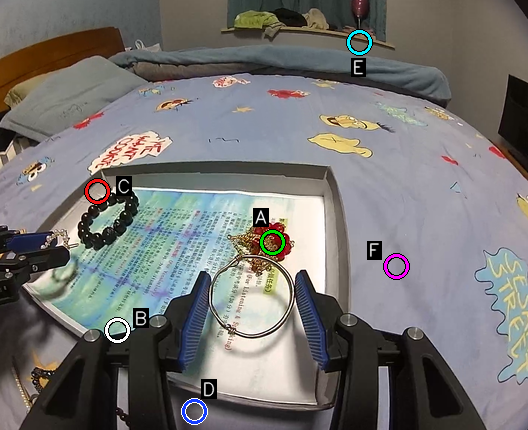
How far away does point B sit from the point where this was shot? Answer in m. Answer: approximately 0.122 m
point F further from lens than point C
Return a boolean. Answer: false
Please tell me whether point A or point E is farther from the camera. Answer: point E
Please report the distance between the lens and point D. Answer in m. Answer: approximately 0.087 m
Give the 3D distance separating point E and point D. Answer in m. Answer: approximately 2.397 m
